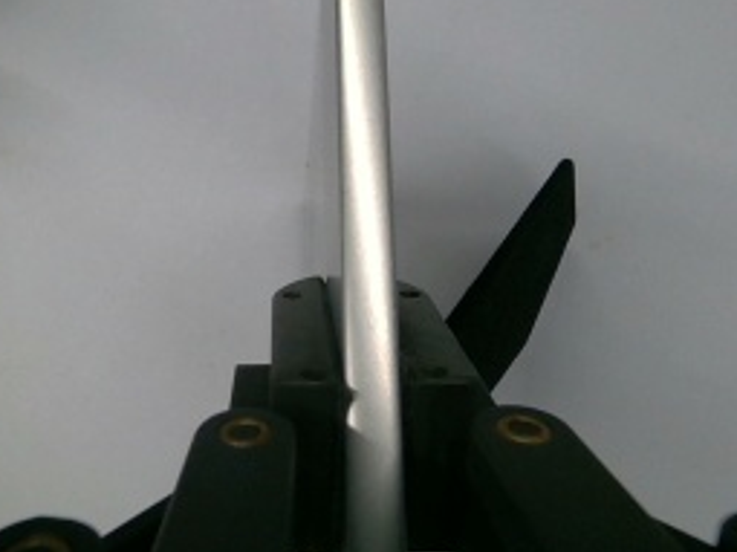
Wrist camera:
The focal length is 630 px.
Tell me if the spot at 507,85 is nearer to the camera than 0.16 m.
no

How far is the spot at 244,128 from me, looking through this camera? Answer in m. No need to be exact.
0.25 m

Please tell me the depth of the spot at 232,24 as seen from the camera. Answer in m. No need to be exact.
0.27 m

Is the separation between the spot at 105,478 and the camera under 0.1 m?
no

